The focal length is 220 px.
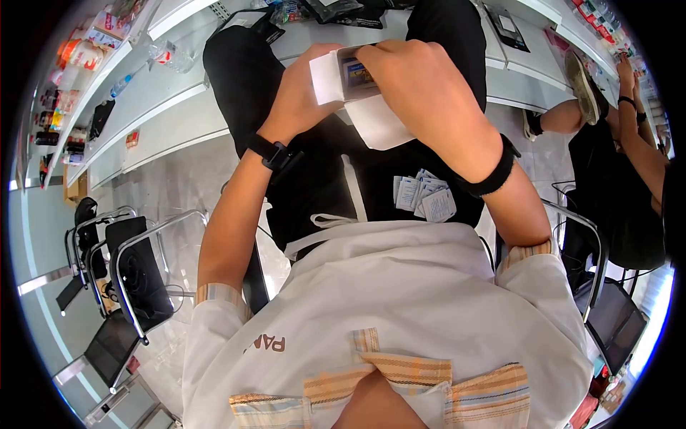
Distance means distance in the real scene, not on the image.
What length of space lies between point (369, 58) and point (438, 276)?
256 millimetres

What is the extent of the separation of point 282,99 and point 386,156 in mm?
169

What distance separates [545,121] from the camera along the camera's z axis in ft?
2.527

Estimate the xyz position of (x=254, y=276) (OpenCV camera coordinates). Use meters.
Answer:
(-0.154, 0.108, 0.340)

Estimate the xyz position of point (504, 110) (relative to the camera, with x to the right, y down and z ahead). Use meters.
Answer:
(0.909, -0.580, 0.902)

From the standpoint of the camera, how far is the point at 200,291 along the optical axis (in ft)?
0.793

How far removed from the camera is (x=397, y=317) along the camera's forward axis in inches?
8.06

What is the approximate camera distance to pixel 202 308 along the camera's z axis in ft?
0.723

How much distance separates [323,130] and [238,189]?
16.2 cm

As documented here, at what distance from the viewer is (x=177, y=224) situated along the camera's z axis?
3.602 feet

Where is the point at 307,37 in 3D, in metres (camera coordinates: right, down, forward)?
(-0.104, -0.487, 0.464)

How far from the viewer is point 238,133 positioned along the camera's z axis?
342 mm

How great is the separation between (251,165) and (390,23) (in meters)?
0.563

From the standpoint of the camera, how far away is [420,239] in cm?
30.3

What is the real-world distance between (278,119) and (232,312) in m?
0.247

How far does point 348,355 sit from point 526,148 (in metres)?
1.407

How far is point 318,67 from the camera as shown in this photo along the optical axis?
0.152 meters

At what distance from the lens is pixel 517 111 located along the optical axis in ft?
2.944
